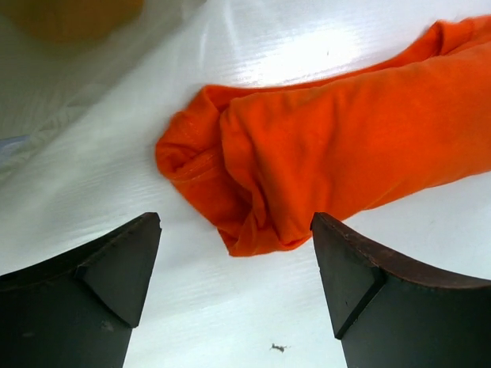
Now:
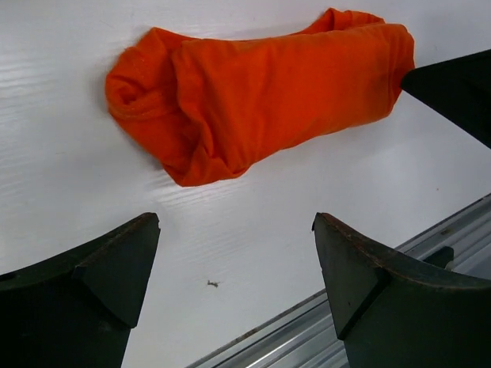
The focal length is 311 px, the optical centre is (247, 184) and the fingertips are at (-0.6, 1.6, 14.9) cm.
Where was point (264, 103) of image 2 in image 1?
[328, 164]
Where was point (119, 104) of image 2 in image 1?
[167, 172]
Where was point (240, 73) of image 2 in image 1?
[295, 132]
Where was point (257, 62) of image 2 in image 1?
[319, 117]
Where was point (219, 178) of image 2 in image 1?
[272, 250]
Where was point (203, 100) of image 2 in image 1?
[253, 166]
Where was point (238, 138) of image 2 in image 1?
[292, 208]
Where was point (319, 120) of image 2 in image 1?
[409, 179]
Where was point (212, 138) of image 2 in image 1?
[264, 206]
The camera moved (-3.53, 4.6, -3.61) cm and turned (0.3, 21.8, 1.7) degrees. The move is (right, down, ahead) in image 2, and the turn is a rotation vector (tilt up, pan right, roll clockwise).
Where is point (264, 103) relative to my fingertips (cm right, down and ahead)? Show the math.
Match in image 1: (328, 164)
Lens distortion: small
With the camera's turn undone = (328, 164) rotated by (-0.3, -21.8, -1.7) degrees = (207, 166)
Shift in y = 166 - 103 = 63 px
Pixels from centre = 166 - 184 = -18 px
Depth = (focal length * move down - pixels from centre * move ahead) / shift = (311 * 4.6 - (-18) * (-3.61)) / 63 = (1430.6 - 64.98) / 63 = 1365.62 / 63 = 21.7 cm
Right of the camera = (x - centre x) * depth / focal length = (264 - 247) * 21.7 / 311 = 1.2 cm
Down from the camera = (y - centre y) * depth / focal length = (103 - 184) * 21.7 / 311 = -5.7 cm
Offset = (right, down, depth) - fingertips = (1.2, -5.7, 21.7) - (-0.6, 1.6, 14.9) = (1.8, -7.3, 6.8) cm
Between the fingers? no
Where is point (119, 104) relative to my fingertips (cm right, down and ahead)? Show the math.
Match in image 1: (167, 172)
Lens distortion: small
With the camera's turn undone = (167, 172) rotated by (-0.3, -21.8, -1.7) degrees = (19, 176)
Shift in x = 19 - 119 = -100 px
Pixels from centre = 19 - 247 = -228 px
Depth = (focal length * move right - pixels from centre * move ahead) / shift = (311 * (-3.53) - (-228) * (-3.61)) / (-100) = (-1097.83 - 823.08) / (-100) = -1920.91 / (-100) = 19.2 cm
Right of the camera = (x - centre x) * depth / focal length = (119 - 247) * 19.2 / 311 = -7.9 cm
Down from the camera = (y - centre y) * depth / focal length = (104 - 184) * 19.2 / 311 = -4.9 cm
Offset = (right, down, depth) - fingertips = (-7.9, -4.9, 19.2) - (-0.6, 1.6, 14.9) = (-7.3, -6.5, 4.3) cm
Between the fingers? no
